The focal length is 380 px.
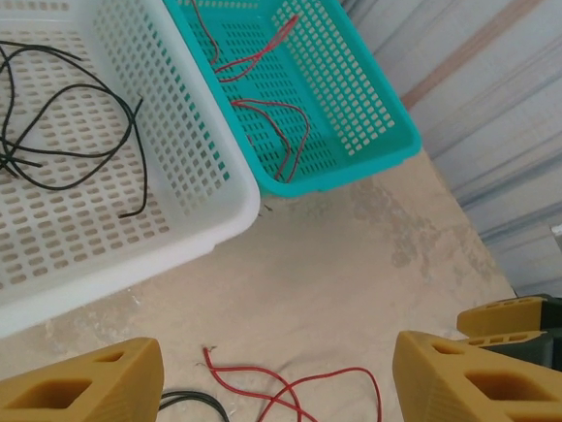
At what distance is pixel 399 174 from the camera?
60.7cm

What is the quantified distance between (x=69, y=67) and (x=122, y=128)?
8.5 cm

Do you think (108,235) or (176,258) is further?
(108,235)

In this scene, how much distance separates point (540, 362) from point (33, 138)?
421 mm

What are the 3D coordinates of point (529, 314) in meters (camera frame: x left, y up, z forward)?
(-0.189, -0.079, 0.289)

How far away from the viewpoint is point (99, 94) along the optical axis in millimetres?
392

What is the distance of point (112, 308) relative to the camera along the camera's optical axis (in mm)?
323

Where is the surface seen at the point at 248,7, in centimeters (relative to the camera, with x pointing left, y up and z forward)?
(4.9, 30.4, 56.1)

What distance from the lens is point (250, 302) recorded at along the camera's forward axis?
15.36 inches

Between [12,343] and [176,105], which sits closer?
[12,343]

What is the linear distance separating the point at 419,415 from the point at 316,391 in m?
0.34

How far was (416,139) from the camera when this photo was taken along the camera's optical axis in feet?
1.55

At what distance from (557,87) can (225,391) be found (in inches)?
24.46

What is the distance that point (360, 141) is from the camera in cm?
52.2

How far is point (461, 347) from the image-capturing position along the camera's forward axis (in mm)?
80

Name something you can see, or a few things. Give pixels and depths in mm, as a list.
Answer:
- white basket (198, 239): 274 mm

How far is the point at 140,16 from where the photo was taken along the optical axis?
1.183ft

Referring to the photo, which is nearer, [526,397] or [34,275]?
[526,397]
